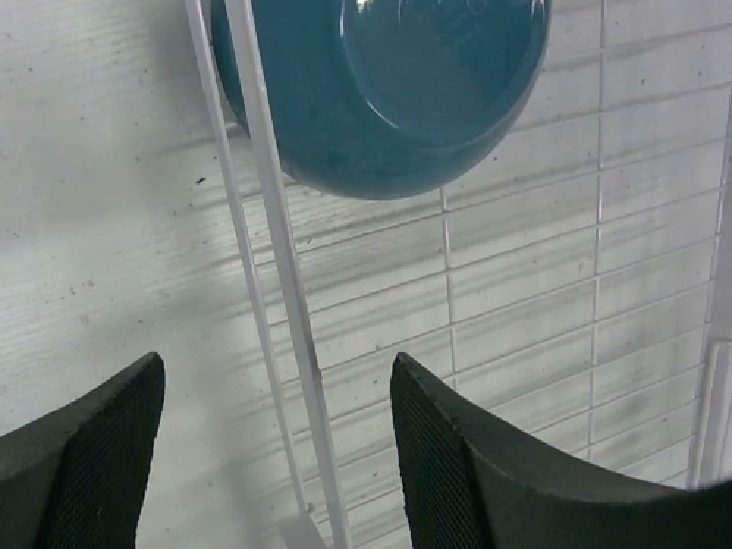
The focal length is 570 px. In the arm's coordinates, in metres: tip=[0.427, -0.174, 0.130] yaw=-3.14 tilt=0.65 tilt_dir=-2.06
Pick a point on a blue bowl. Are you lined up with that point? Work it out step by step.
Blue bowl: pixel (402, 46)
Going straight down, the gripper lands at: (190, 283)
Offset right in the picture ≈ 0.045 m
Offset up in the picture ≈ 0.088 m
Picture right, in the arm's axes = (cos(yaw), sin(yaw)) = (cos(-3.14), sin(-3.14)) = (-1.000, -0.002)
Picture up, in the arm's axes = (-sin(yaw), cos(yaw)) = (0.002, -1.000)
Move = offset right × picture right + offset up × picture up = 0.045 × (-1.000, -0.002) + 0.088 × (0.002, -1.000) = (-0.045, -0.088) m
Target = tip + move = (0.427, -0.174) + (-0.045, -0.088) = (0.382, -0.262) m
Distance to move = √((-0.045)² + (-0.088)²) = 0.099 m
Lined up (within 0.02 m)? 0.099 ≥ 0.02, so no
